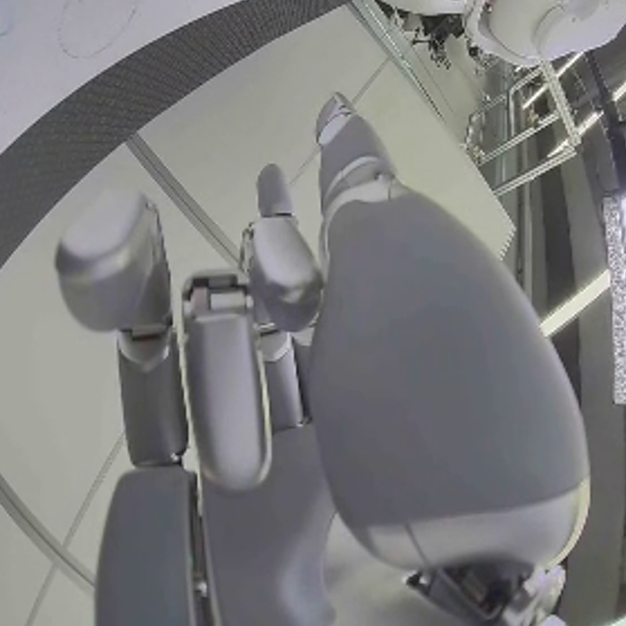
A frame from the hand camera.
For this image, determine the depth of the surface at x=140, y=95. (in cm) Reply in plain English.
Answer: The depth of the surface at x=140, y=95 is 27.5 cm.
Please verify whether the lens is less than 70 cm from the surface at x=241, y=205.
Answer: no
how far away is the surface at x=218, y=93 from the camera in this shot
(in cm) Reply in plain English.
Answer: The surface at x=218, y=93 appears at a camera distance of 100.6 cm.
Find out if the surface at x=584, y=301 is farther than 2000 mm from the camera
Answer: no
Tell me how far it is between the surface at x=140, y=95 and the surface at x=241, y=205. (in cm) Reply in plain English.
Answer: The distance from the surface at x=140, y=95 to the surface at x=241, y=205 is 85.0 cm.
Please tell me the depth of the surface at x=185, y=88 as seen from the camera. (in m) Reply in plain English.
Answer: The camera sees the surface at x=185, y=88 at a depth of 0.355 m.
